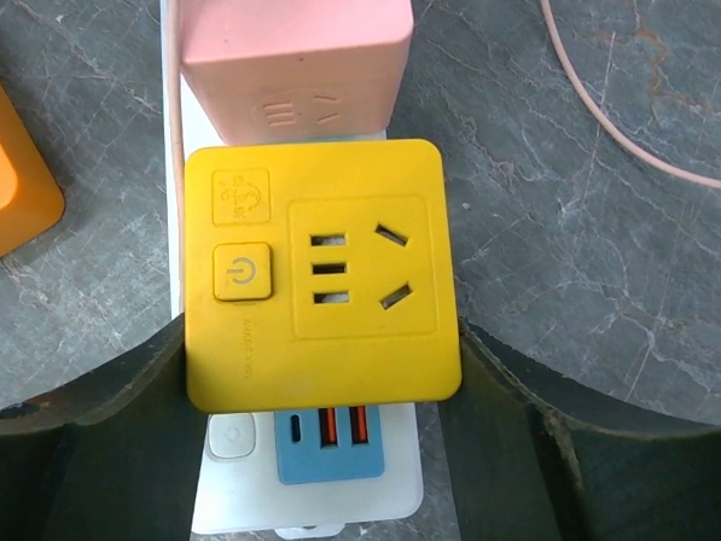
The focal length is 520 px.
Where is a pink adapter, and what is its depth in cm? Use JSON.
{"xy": [296, 27], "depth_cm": 12.3}
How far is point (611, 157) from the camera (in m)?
0.21
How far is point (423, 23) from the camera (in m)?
0.22
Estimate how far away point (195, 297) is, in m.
0.11
